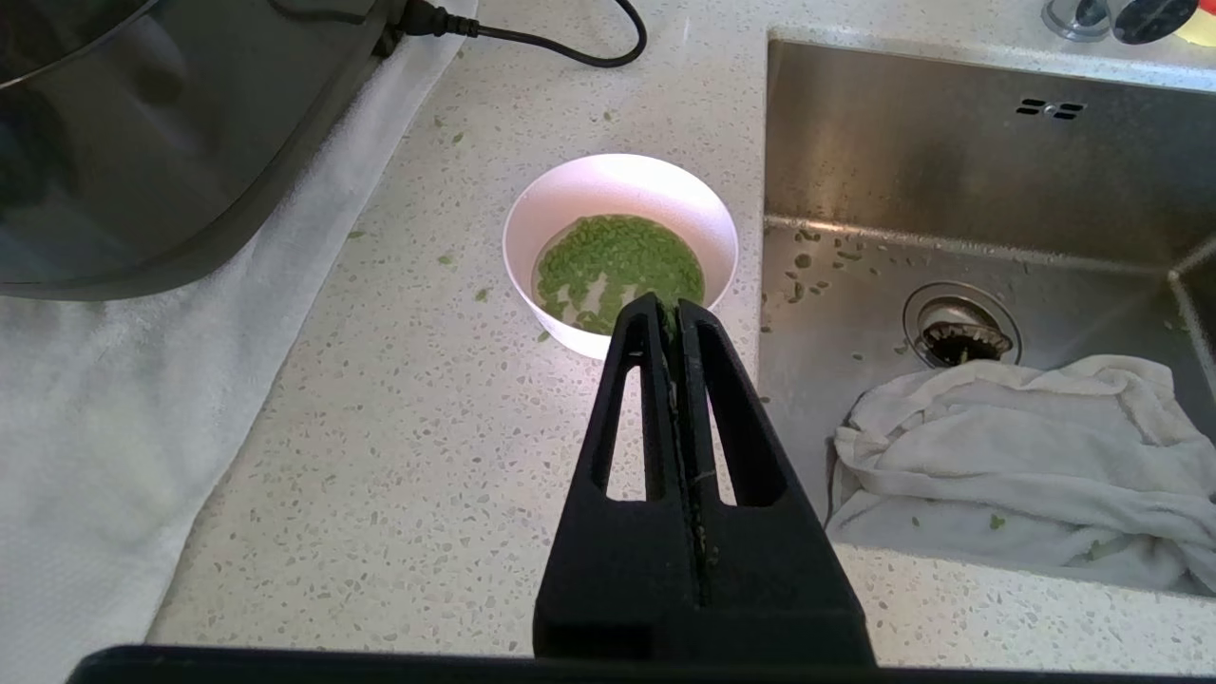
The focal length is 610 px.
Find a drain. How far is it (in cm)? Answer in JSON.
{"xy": [960, 329], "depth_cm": 60.4}
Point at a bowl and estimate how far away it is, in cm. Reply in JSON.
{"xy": [605, 183], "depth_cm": 33.6}
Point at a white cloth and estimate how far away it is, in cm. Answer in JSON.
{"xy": [1015, 466], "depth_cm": 52.8}
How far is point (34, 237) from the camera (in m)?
0.211
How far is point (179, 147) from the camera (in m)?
0.235
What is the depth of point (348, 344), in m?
0.335
